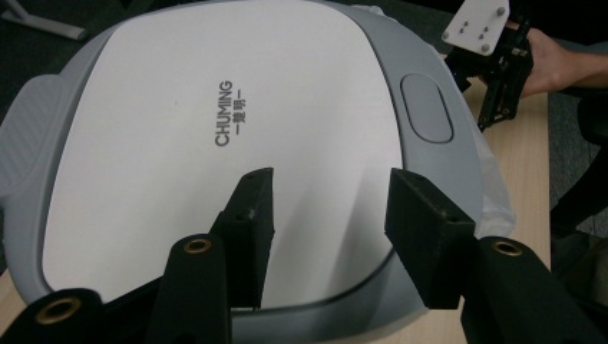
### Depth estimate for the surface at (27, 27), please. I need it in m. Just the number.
1.567

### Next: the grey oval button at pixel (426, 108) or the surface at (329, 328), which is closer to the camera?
surface at (329, 328)

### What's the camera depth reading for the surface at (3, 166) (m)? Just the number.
0.135

